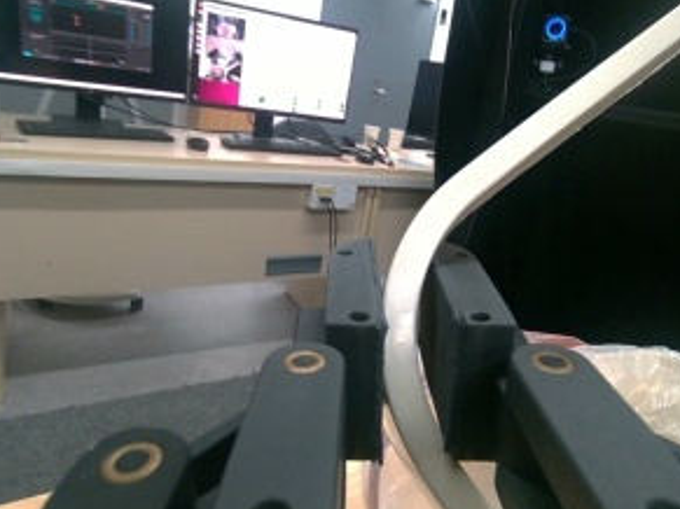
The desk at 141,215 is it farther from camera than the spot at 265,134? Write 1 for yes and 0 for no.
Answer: 0
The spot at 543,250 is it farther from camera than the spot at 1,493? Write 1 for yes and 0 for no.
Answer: 1
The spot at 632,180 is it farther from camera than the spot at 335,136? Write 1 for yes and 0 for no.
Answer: 0
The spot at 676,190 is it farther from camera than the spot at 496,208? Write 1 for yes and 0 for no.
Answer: 0
